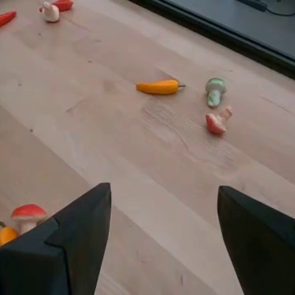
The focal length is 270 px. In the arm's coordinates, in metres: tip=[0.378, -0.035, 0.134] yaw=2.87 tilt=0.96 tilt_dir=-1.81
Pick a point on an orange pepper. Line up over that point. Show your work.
Orange pepper: pixel (158, 87)
Going straight down, the gripper lands at: (162, 266)
Error right in the picture: about 0.002 m
Error up in the picture: about 0.212 m
Picture right, in the arm's axes = (cos(yaw), sin(yaw)) = (cos(2.87), sin(2.87)) = (-0.963, 0.268)
Picture up, in the arm's axes = (-sin(yaw), cos(yaw)) = (-0.268, -0.963)
Move = error right * picture right + error up * picture up = 0.002 * (-0.963, 0.268) + 0.212 * (-0.268, -0.963) = (-0.059, -0.204) m
Target = tip + move = (0.378, -0.035) + (-0.059, -0.204) = (0.319, -0.239) m
Length of the move = sqrt((-0.059)^2 + (-0.204)^2) = 0.212 m
Lined up to begin with (within 0.02 m)? 0.212 >= 0.02, so no
